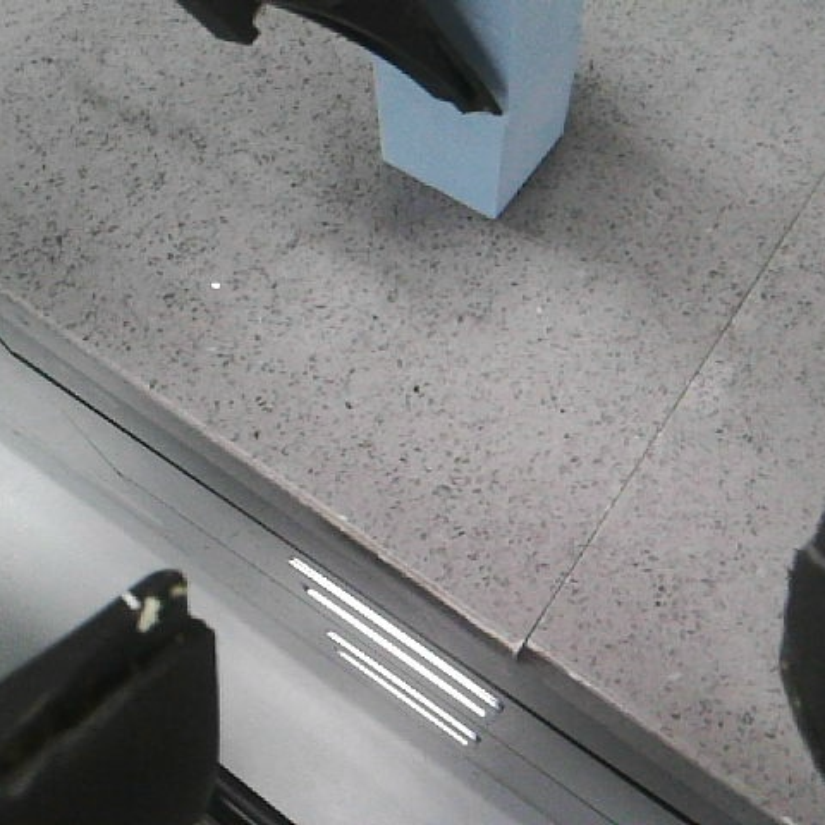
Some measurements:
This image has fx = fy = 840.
offset to the blue block located at 521,43, gripper frame (centimetres; count right and down and forward as positive) = (1, -8, 21)
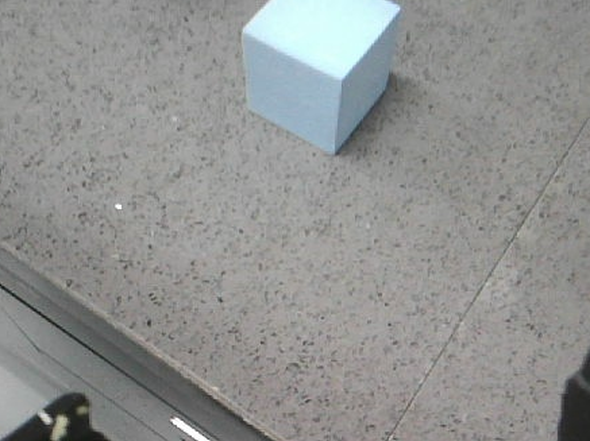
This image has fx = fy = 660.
offset to the blue block located at 317,47, gripper frame (centimetres; count right and down and forward as positive) = (0, -5, 24)
